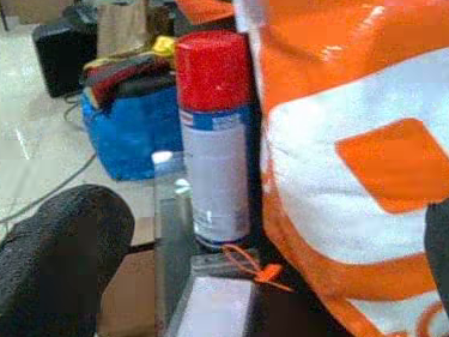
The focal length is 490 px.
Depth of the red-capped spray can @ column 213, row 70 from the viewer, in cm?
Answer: around 37 cm
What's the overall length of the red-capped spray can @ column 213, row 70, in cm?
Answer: around 19 cm
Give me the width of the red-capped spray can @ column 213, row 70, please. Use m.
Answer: around 0.05 m
